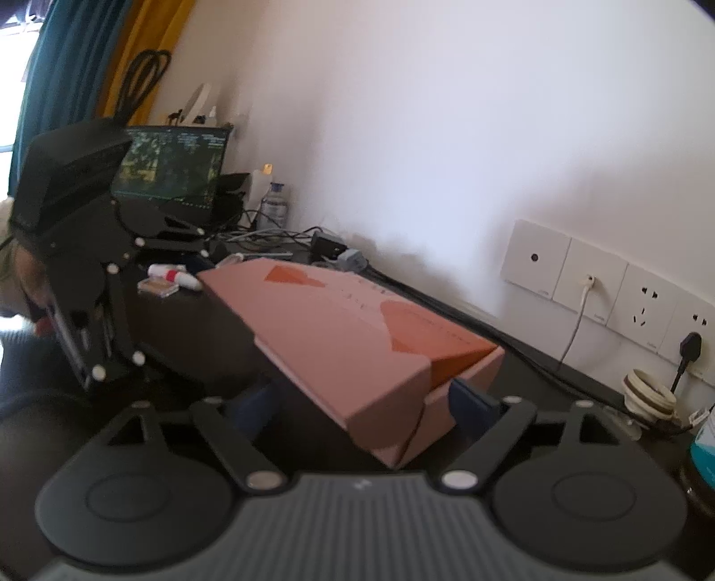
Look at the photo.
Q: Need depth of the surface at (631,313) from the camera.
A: Roughly 311 mm
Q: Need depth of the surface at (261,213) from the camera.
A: Roughly 759 mm
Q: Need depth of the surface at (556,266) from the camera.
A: Roughly 383 mm
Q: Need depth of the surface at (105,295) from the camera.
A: Roughly 156 mm
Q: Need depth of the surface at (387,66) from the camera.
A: Roughly 530 mm
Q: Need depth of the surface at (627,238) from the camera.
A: Roughly 309 mm
